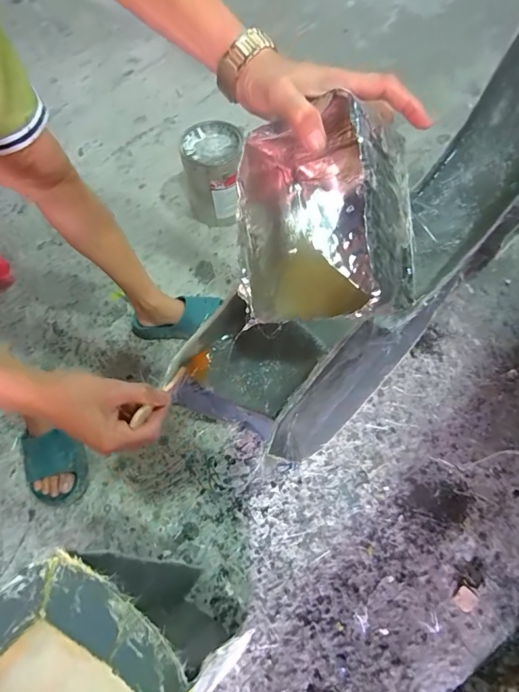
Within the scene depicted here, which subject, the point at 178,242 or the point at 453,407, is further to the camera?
the point at 178,242

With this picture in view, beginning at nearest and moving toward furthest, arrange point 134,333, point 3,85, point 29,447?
1. point 3,85
2. point 29,447
3. point 134,333

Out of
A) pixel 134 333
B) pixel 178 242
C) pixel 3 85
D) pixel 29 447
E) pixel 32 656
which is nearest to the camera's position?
pixel 32 656

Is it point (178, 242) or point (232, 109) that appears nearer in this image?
point (178, 242)

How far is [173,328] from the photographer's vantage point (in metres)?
0.935

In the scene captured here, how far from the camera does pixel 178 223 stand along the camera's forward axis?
3.736 ft

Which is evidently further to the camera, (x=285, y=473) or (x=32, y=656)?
(x=285, y=473)

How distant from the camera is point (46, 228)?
1.123m

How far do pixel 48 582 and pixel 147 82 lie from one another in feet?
5.075

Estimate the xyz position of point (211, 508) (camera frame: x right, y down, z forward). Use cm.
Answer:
(-9.5, 32.3, 80.0)

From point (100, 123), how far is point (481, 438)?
1434 mm

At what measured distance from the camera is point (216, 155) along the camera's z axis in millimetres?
969

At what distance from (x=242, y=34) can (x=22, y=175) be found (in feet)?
1.506

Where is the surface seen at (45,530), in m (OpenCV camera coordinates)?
(-0.417, 0.360, 0.784)

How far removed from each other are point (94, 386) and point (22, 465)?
62.6cm

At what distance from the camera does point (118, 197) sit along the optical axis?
120.3 cm

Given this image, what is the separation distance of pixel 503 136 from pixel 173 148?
37.59 inches

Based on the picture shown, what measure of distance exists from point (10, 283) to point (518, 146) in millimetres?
1165

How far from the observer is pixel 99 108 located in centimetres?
134.6

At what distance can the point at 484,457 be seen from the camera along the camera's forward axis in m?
0.822

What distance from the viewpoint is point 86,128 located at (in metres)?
1.312

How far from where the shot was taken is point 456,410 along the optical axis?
0.871m

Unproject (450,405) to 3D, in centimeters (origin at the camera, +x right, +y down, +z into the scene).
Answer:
(41.5, 12.9, 87.8)
